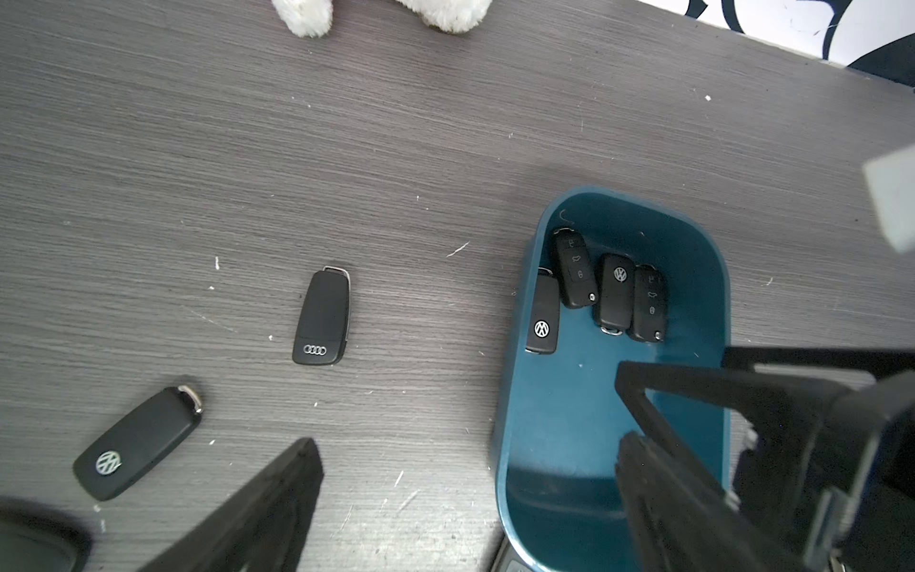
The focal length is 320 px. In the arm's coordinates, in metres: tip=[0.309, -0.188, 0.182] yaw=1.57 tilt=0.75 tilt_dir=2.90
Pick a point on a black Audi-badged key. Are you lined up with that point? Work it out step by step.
Black Audi-badged key: pixel (322, 318)
Where the gripper would land if lowered straight down: (417, 399)
Offset right in the picture ≈ -0.073 m
Offset up in the picture ≈ 0.056 m
Picture right, in the arm's axes = (cos(yaw), sin(yaw)) = (cos(1.57), sin(1.57)) = (0.001, 1.000)
Picture up, in the arm's axes = (-sin(yaw), cos(yaw)) = (-1.000, 0.001)
Move = offset right * picture right + offset up * picture up = -0.073 * (0.001, 1.000) + 0.056 * (-1.000, 0.001) = (-0.056, -0.073) m
Goal = tip + move = (0.309, -0.188) + (-0.056, -0.073) = (0.253, -0.261) m
Length of the move = sqrt((-0.056)^2 + (-0.073)^2) = 0.092 m
Lined up (within 0.02 m)? 0.092 >= 0.02, so no
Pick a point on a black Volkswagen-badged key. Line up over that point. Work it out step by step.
Black Volkswagen-badged key: pixel (139, 442)
Where the gripper would land if lowered straight down: (417, 399)
Offset right in the picture ≈ -0.175 m
Offset up in the picture ≈ -0.019 m
Picture right, in the arm's axes = (cos(yaw), sin(yaw)) = (cos(1.57), sin(1.57)) = (0.001, 1.000)
Picture up, in the arm's axes = (-sin(yaw), cos(yaw)) = (-1.000, 0.001)
Move = offset right * picture right + offset up * picture up = -0.175 * (0.001, 1.000) + (-0.019) * (-1.000, 0.001) = (0.019, -0.175) m
Goal = tip + move = (0.309, -0.188) + (0.019, -0.175) = (0.328, -0.363) m
Length of the move = sqrt(0.019^2 + (-0.175)^2) = 0.176 m
Lined up already (within 0.02 m)? 0.176 >= 0.02, so no
